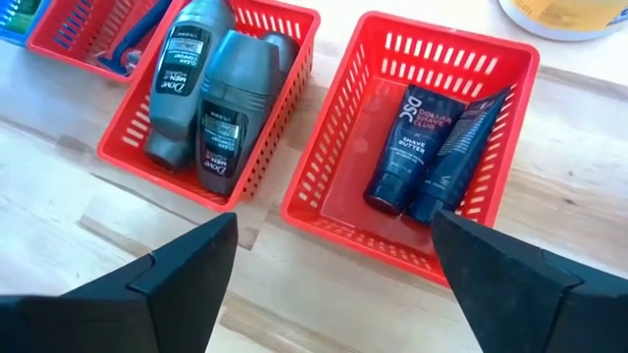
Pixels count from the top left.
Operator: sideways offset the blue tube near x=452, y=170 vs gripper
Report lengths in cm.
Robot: Should be 7.9 centimeters right.
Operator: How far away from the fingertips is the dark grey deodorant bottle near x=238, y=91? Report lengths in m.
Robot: 0.120 meters away.
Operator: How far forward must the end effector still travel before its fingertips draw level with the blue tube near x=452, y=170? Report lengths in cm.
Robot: 9.9 centimeters in the pointing direction.
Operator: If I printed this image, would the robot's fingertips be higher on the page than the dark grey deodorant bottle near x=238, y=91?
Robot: No.
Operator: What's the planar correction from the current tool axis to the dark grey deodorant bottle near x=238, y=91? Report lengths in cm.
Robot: Shift 5.5 centimeters left and 3.6 centimeters up.
